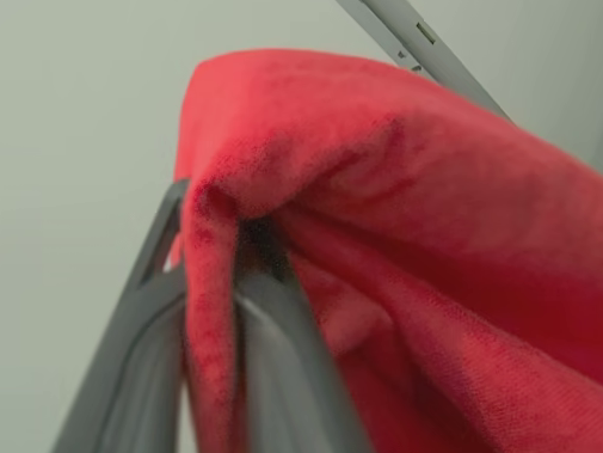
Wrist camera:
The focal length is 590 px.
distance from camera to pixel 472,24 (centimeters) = 80.6
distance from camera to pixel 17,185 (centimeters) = 44.6
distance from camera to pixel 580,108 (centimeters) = 93.6
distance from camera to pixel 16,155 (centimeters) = 44.5
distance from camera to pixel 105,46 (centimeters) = 49.7
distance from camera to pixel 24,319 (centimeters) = 45.0
